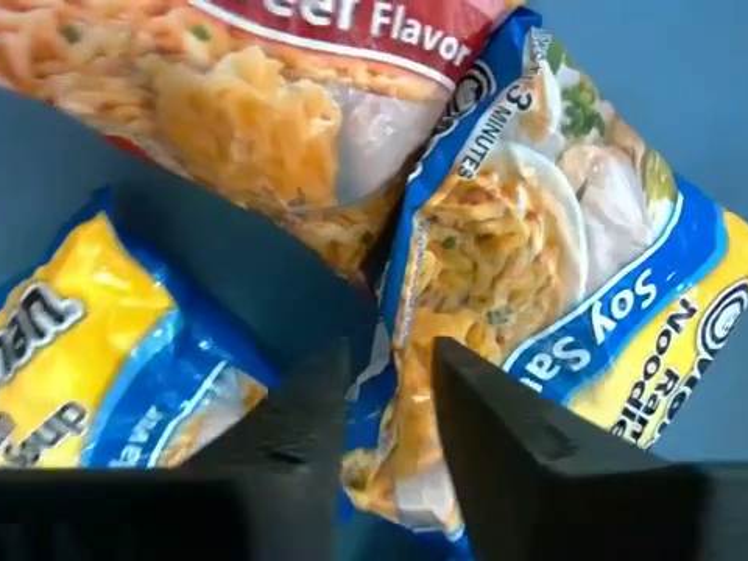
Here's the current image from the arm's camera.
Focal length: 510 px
From the camera's view, relative to the yellow-blue soy sauce packet at 589,265, the red-orange packet at 248,94 is on the left.
The answer for where the yellow-blue soy sauce packet at 589,265 is vertically in the image relative to the red-orange packet at 248,94 is down.
